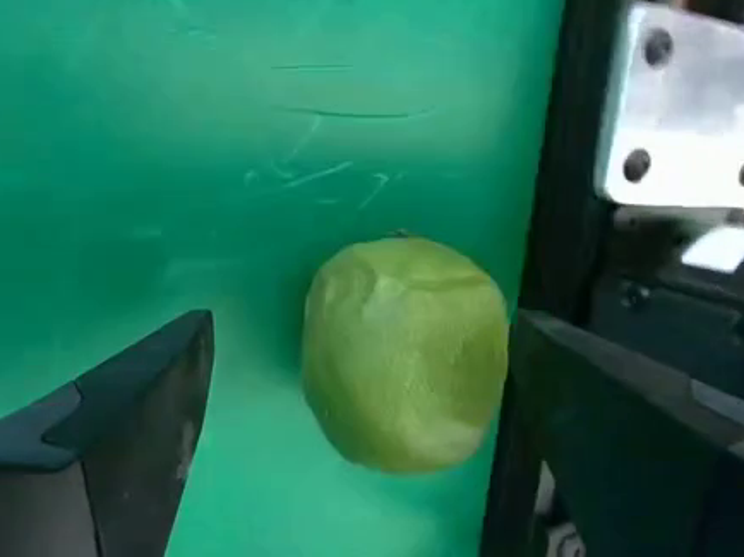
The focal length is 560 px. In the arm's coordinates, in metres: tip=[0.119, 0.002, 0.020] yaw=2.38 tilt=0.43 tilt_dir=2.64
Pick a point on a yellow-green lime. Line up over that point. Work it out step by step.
Yellow-green lime: at (403, 352)
Spot straight below the gripper: (363, 332)
Error right in the picture ~ 0.006 m
Error up in the picture ~ -0.004 m
Picture right, in the arm's axes = (cos(yaw), sin(yaw)) = (cos(2.38), sin(2.38)) = (-0.724, 0.690)
Picture up, in the arm's axes = (-sin(yaw), cos(yaw)) = (-0.690, -0.724)
Move = error right * picture right + error up * picture up = 0.006 * (-0.724, 0.690) + (-0.004) * (-0.690, -0.724) = (-0.002, 0.007) m
Target = tip + move = (0.119, 0.002) + (-0.002, 0.007) = (0.117, 0.009) m
Distance to move = sqrt((-0.002)**2 + 0.007**2) = 0.007 m
Lined up already (within 0.02 m)? 0.007 < 0.02, so yes
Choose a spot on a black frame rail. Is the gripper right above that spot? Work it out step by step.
Black frame rail: at (583, 197)
Spot straight below the gripper: (363, 332)
Error right in the picture ~ 0.088 m
Error up in the picture ~ 0.018 m
Picture right, in the arm's axes = (cos(yaw), sin(yaw)) = (cos(2.38), sin(2.38)) = (-0.724, 0.690)
Picture up, in the arm's axes = (-sin(yaw), cos(yaw)) = (-0.690, -0.724)
Move = error right * picture right + error up * picture up = 0.088 * (-0.724, 0.690) + 0.018 * (-0.690, -0.724) = (-0.076, 0.048) m
Target = tip + move = (0.119, 0.002) + (-0.076, 0.048) = (0.043, 0.050) m
Distance to move = sqrt((-0.076)**2 + 0.048**2) = 0.090 m
Lined up (within 0.02 m)? 0.090 >= 0.02, so no
